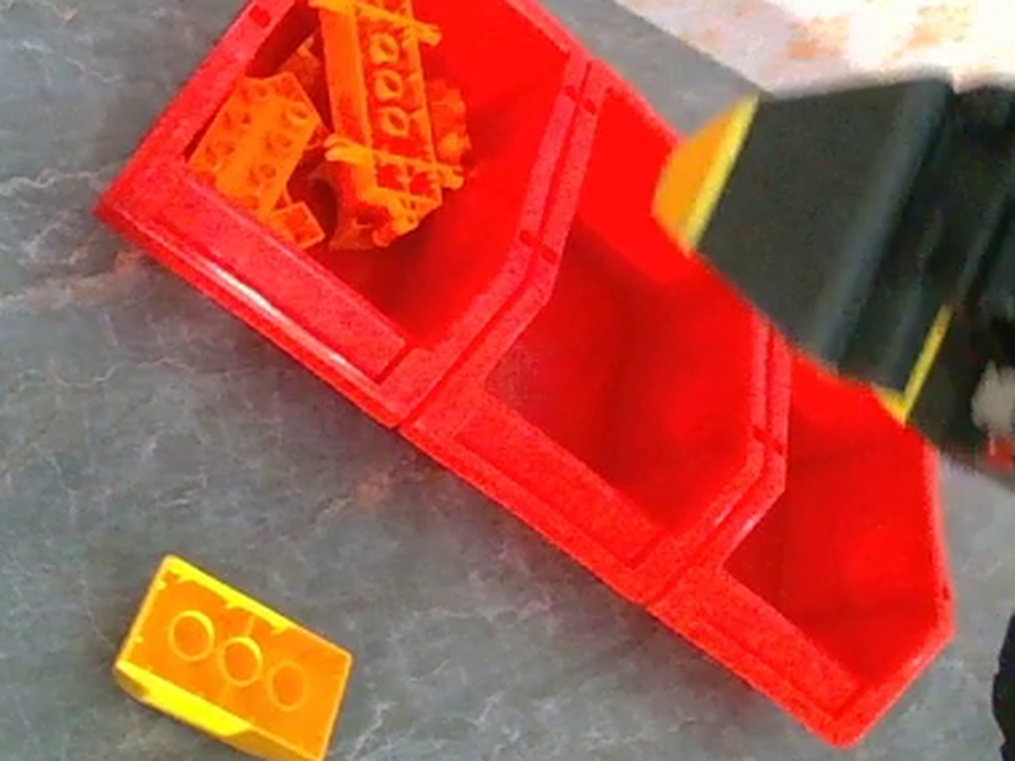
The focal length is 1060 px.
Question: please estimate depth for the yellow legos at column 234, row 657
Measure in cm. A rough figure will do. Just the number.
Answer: 29

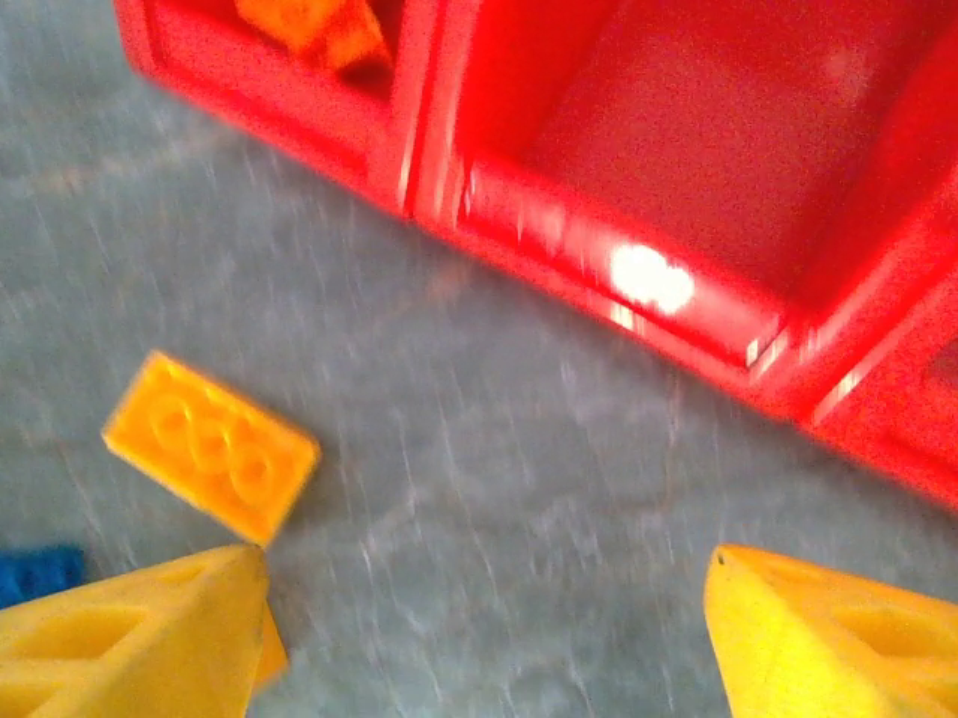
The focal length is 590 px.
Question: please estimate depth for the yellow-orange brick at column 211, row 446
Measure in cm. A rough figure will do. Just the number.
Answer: 18

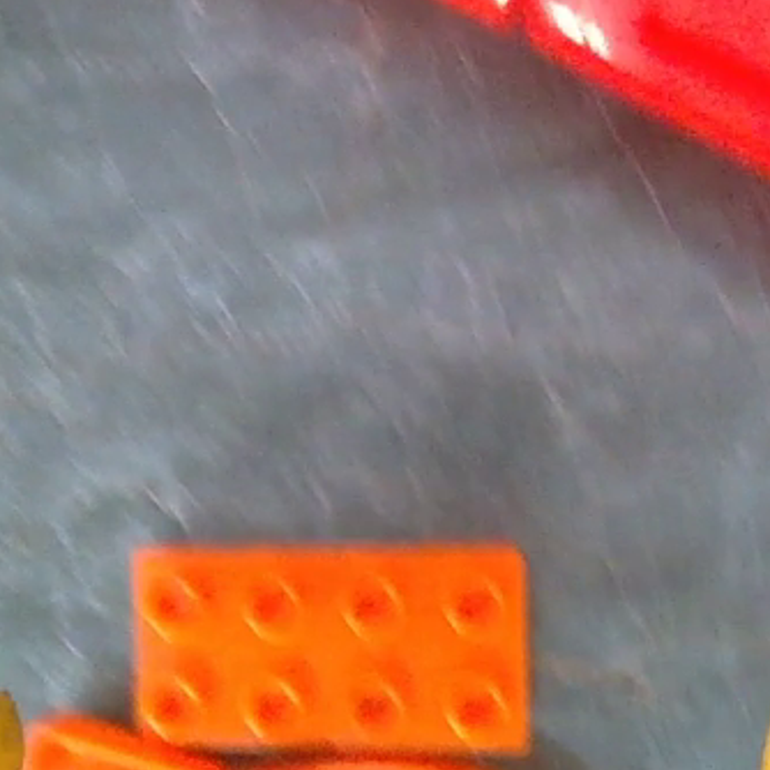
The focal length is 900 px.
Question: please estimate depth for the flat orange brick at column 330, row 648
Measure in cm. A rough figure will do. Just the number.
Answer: 14

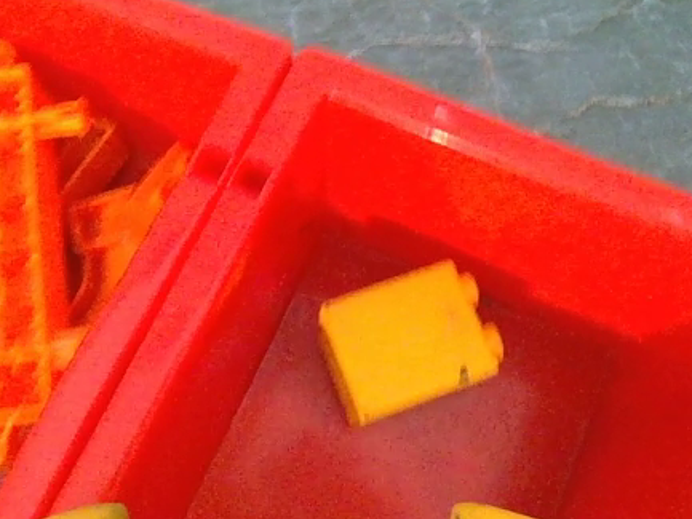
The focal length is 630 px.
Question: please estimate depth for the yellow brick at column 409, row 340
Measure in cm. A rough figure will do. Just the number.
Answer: 16

